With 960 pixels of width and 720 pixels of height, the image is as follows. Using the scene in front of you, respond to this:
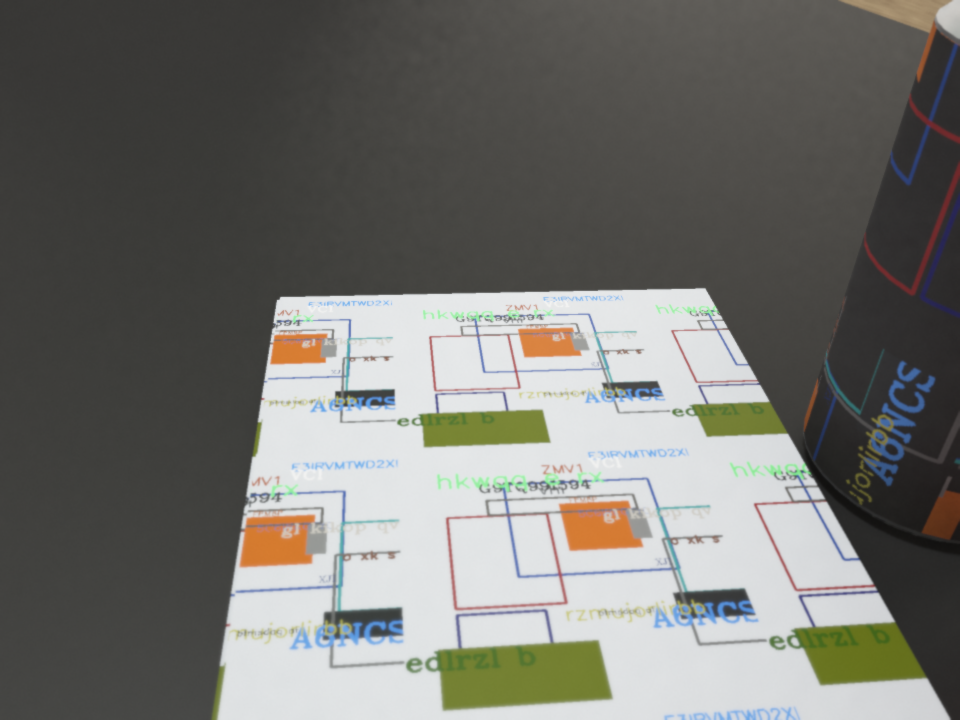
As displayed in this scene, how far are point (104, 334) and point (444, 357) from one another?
0.384ft

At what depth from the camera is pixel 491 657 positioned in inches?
6.85

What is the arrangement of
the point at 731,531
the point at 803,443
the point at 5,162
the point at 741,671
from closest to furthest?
the point at 741,671, the point at 731,531, the point at 803,443, the point at 5,162

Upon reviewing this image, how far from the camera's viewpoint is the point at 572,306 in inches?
10.92

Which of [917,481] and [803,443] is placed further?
[803,443]

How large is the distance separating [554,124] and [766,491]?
0.28 m

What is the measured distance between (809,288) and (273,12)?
41.9 cm

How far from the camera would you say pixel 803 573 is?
0.19 m

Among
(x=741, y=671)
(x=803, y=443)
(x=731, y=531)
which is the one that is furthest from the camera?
(x=803, y=443)

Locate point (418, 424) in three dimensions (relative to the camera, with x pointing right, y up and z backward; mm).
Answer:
(-16, -16, -229)

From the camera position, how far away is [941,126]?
186 millimetres

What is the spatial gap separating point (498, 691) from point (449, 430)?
7.5 cm

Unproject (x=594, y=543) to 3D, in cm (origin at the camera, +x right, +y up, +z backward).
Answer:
(2.5, -4.1, -19.9)

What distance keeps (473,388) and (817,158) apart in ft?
0.88

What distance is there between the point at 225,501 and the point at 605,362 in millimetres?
110

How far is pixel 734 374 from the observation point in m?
0.25

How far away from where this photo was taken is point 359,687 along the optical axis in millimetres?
168

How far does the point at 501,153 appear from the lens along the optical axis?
41.9 centimetres

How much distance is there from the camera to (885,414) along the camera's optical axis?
0.22 meters

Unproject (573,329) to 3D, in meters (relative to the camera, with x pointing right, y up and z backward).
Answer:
(0.028, 0.009, -0.267)

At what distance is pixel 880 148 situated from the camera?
1.446ft

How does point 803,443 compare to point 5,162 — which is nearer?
point 803,443
